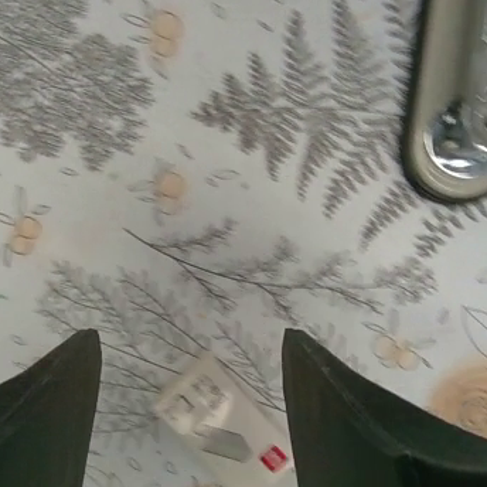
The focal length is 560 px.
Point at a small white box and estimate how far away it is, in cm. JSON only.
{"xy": [224, 422], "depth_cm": 21.3}
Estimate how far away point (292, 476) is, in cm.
23.0
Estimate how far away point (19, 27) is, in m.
0.215
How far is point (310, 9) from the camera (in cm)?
20.4
